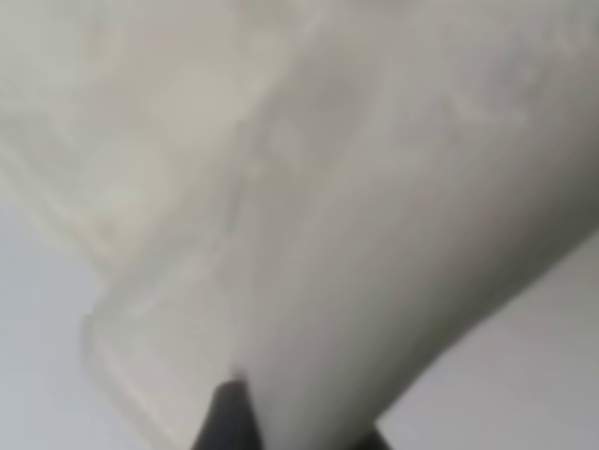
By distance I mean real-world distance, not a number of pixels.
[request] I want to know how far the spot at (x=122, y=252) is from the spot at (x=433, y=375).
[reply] 70 mm
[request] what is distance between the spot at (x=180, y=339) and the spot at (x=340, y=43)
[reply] 71 mm
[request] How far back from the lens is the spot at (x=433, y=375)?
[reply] 192 mm
